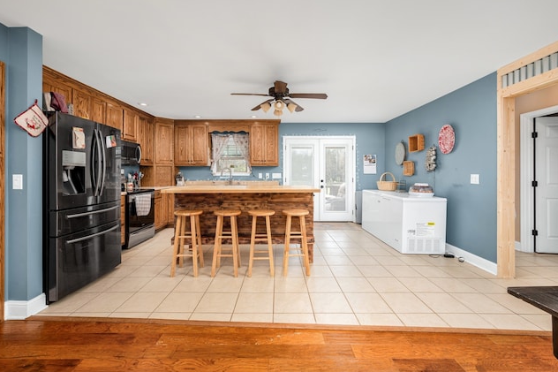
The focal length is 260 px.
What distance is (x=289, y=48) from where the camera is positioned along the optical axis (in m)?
2.56

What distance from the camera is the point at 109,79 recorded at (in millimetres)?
3440

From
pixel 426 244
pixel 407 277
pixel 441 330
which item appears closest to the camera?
pixel 441 330

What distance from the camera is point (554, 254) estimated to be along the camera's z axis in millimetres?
3920

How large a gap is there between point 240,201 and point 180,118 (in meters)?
3.28

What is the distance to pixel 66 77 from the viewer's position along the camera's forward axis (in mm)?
3300

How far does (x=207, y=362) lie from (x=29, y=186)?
2037 millimetres

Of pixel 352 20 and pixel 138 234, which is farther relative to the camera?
pixel 138 234

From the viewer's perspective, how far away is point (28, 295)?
2201 mm

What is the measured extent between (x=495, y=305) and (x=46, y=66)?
5.22m

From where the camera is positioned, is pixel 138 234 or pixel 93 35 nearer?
pixel 93 35

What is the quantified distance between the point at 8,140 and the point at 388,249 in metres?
4.56

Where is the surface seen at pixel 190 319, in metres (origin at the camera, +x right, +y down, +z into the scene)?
(-0.72, 1.08, 2.15)

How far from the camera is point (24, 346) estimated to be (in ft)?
6.03

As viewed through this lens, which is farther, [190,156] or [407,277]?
[190,156]

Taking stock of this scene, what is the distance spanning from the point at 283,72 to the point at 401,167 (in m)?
3.54

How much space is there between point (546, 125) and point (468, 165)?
1.64 meters

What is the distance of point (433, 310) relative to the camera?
2.27 m

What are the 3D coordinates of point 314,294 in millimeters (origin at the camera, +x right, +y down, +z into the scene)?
(348, 1056, 2565)

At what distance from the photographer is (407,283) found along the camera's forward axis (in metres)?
2.85

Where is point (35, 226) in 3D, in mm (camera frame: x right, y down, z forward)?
(-2067, 345, 2252)

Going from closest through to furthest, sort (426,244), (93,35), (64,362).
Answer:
(64,362)
(93,35)
(426,244)

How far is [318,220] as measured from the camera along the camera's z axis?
20.8ft
